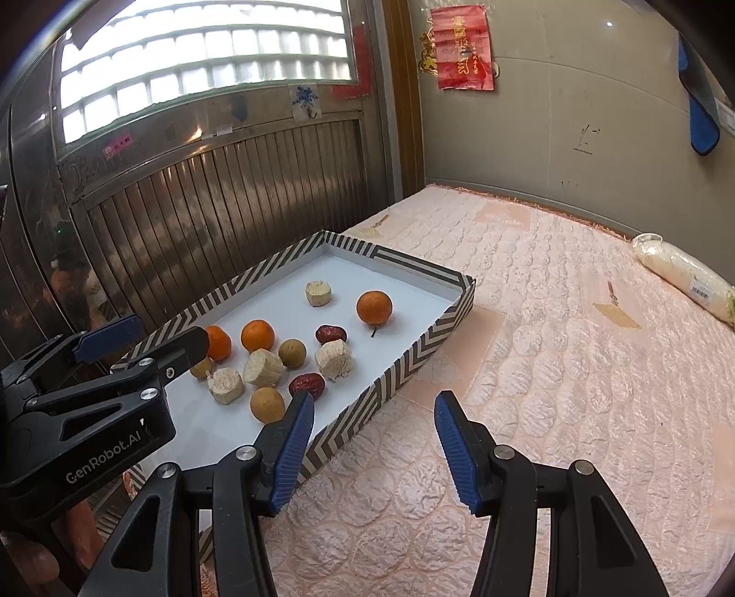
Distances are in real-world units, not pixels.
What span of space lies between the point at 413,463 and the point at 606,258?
45.5 cm

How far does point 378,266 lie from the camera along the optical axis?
0.330 meters

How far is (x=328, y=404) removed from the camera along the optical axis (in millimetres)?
208

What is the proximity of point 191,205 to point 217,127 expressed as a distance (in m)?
0.133

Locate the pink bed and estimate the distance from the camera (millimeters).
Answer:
[551, 367], 208 millimeters

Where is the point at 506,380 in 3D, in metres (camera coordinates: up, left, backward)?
(-0.044, -0.111, -0.206)

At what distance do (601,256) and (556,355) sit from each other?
11.39 inches

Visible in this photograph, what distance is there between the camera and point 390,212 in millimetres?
506

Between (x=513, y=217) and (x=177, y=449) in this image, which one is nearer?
(x=177, y=449)

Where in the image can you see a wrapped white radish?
(684, 275)

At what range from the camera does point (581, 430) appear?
161mm

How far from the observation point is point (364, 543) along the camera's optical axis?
0.130 m

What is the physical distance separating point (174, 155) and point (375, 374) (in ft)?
1.334

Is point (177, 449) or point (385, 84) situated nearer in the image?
point (177, 449)

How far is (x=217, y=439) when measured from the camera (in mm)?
188

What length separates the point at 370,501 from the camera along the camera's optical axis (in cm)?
15.2

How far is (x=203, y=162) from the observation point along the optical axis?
332 millimetres

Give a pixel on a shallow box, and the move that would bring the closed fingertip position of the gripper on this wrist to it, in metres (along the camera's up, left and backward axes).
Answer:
[413,353], offset (0.016, -0.031, -0.073)

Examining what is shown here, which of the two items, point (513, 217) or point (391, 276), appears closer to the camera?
point (391, 276)

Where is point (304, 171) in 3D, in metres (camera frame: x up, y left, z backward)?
(0.312, 0.131, -0.503)
